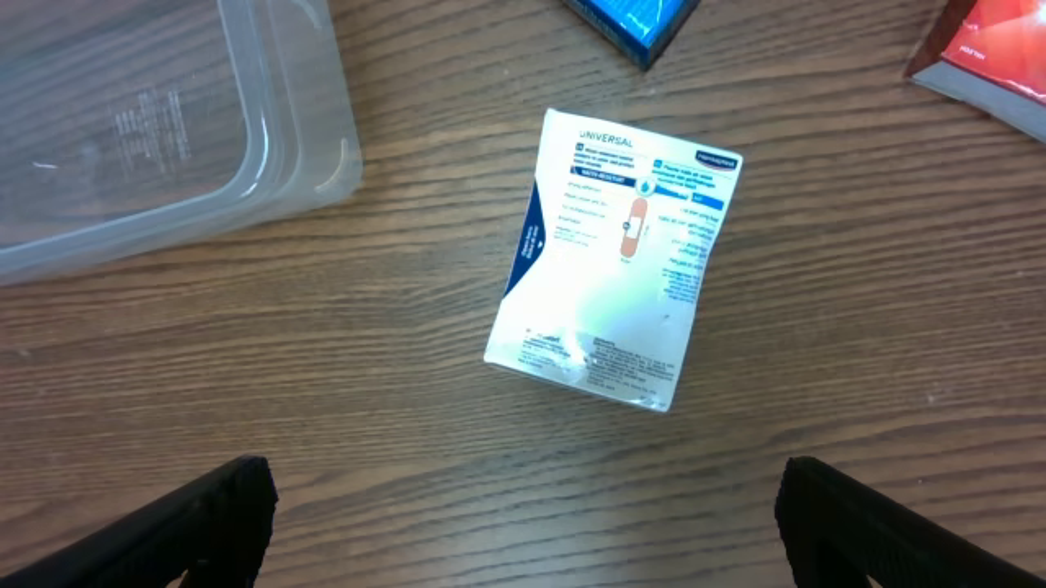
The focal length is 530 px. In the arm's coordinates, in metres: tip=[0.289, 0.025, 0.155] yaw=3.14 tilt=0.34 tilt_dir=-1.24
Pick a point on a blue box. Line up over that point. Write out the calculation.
Blue box: at (638, 35)
Spot straight below the gripper: (554, 343)
Offset right in the picture ≈ 0.031 m
Offset up in the picture ≈ 0.125 m
Picture right, in the arm's axes = (cos(yaw), sin(yaw)) = (cos(3.14), sin(3.14)) = (-1.000, 0.002)
Picture up, in the arm's axes = (-sin(yaw), cos(yaw)) = (-0.002, -1.000)
Move = offset right · picture right + offset up · picture up = 0.031 · (-1.000, 0.002) + 0.125 · (-0.002, -1.000) = (-0.031, -0.125) m
Target = tip + move = (0.289, 0.025) + (-0.031, -0.125) = (0.258, -0.100) m
Length of the move = √((-0.031)² + (-0.125)²) = 0.129 m
Already lined up (within 0.02 m)? 0.129 ≥ 0.02, so no
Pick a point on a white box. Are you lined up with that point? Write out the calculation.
White box: at (633, 187)
Spot straight below the gripper: (554, 343)
Offset right in the picture ≈ 0.030 m
Offset up in the picture ≈ 0.064 m
Picture right, in the arm's axes = (cos(yaw), sin(yaw)) = (cos(3.14), sin(3.14)) = (-1.000, 0.002)
Picture up, in the arm's axes = (-sin(yaw), cos(yaw)) = (-0.002, -1.000)
Move = offset right · picture right + offset up · picture up = 0.030 · (-1.000, 0.002) + 0.064 · (-0.002, -1.000) = (-0.030, -0.064) m
Target = tip + move = (0.289, 0.025) + (-0.030, -0.064) = (0.259, -0.039) m
Length of the move = √((-0.030)² + (-0.064)²) = 0.071 m
Lined up (within 0.02 m)? 0.071 ≥ 0.02, so no
